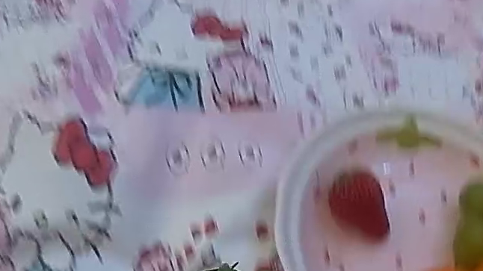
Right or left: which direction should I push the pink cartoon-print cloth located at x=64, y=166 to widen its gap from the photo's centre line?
Left
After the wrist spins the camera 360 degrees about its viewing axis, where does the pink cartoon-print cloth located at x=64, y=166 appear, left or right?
Left
